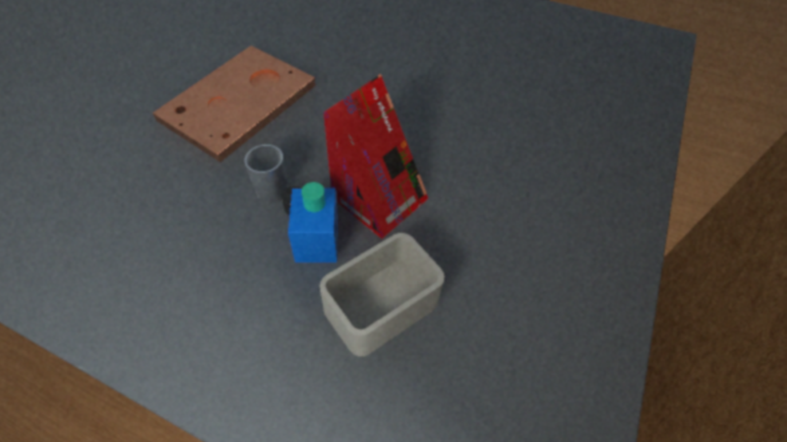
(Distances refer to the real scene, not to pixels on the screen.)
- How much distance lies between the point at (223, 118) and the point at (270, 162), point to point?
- 0.136 metres
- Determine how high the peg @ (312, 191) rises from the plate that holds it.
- 0.023 metres
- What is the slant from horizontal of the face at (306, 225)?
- 2 degrees
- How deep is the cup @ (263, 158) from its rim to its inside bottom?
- 0.063 metres
